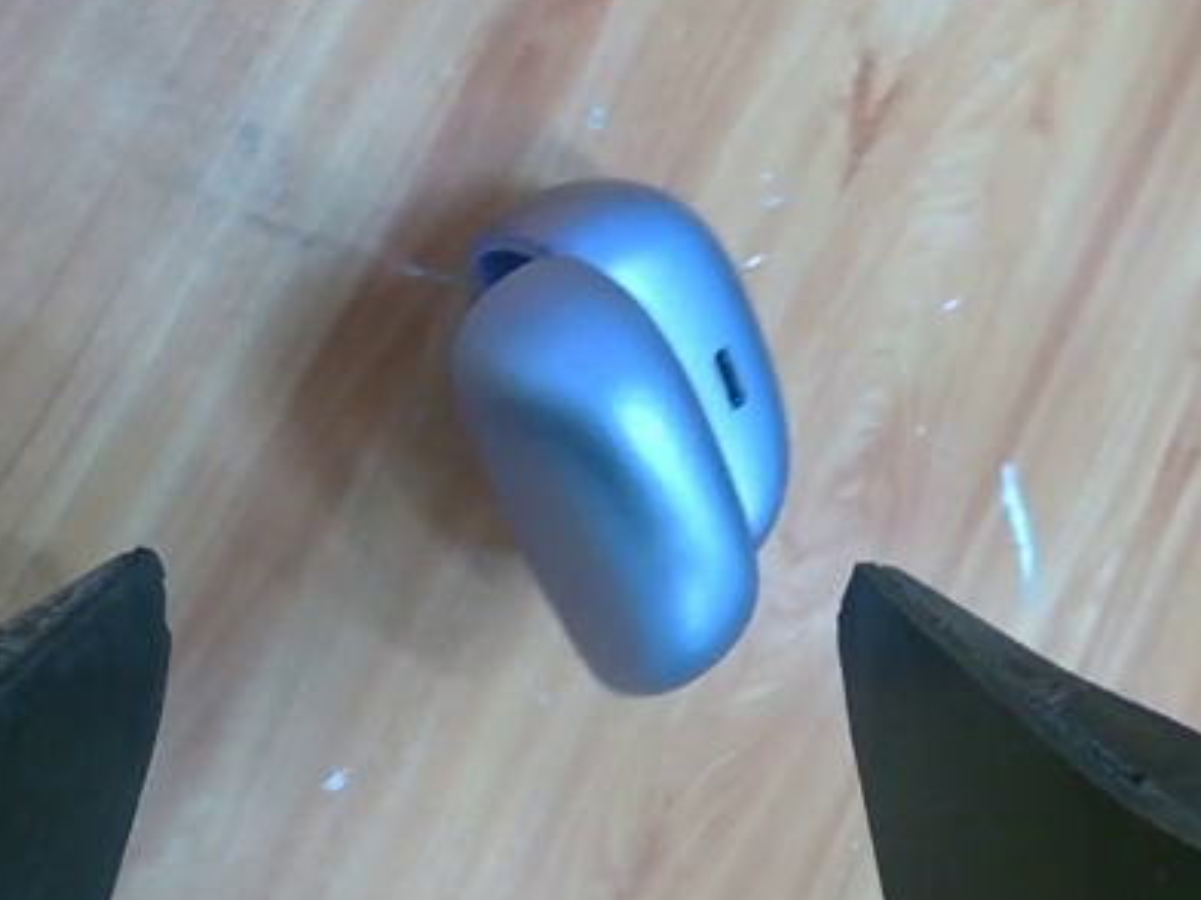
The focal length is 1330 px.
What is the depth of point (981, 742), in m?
0.10
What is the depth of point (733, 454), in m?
0.18
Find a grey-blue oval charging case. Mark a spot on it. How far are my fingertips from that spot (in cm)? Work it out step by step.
Where the fingertips would meet: pixel (501, 590), depth ≈ 14.9 cm
Grey-blue oval charging case: pixel (611, 353), depth ≈ 15.7 cm
Ahead = object depth - fingertip depth = 15.7 - 14.9 = 0.8 cm
Right of the fingertips ≈ 1.3 cm
Down from the fingertips ≈ -2.7 cm
Total distance = √(ahead² + right² + down²) = √(0.8² + 1.3² + (-2.7)²) = 3.1 cm
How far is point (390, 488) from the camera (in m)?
0.19
